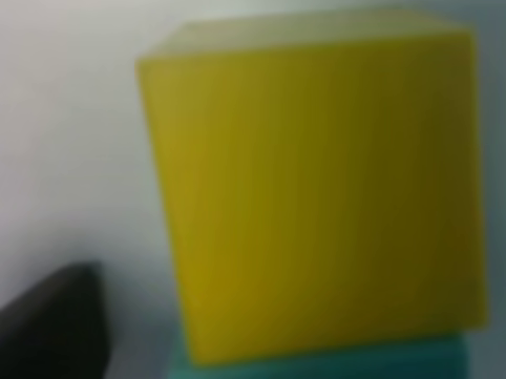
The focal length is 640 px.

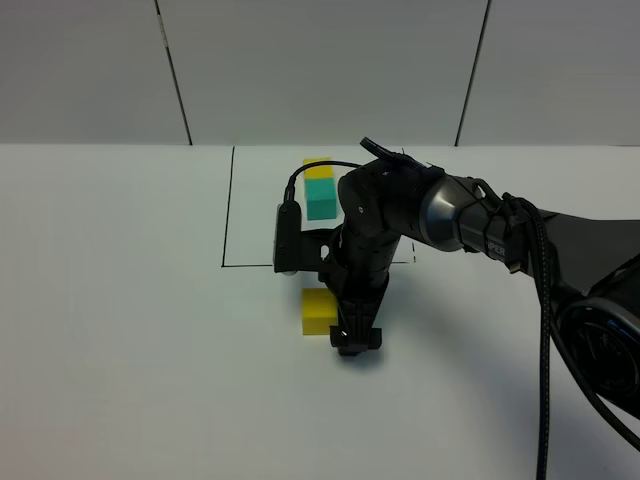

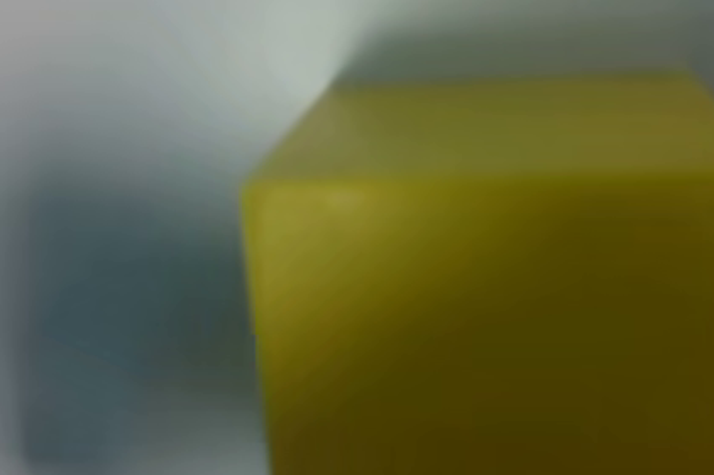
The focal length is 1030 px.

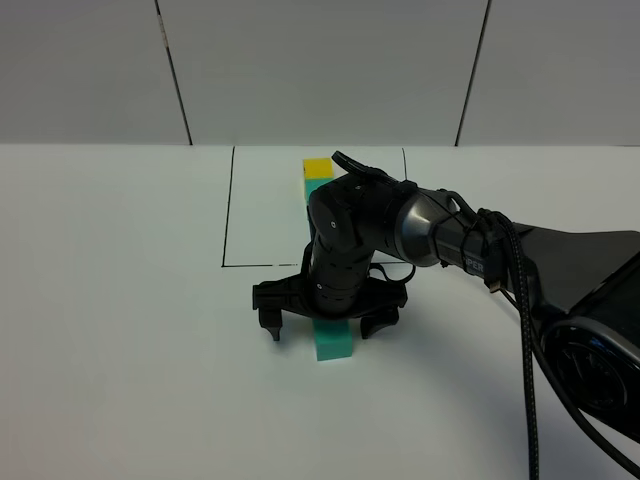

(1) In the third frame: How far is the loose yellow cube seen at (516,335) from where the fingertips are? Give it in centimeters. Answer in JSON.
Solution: {"value_cm": 3.5}
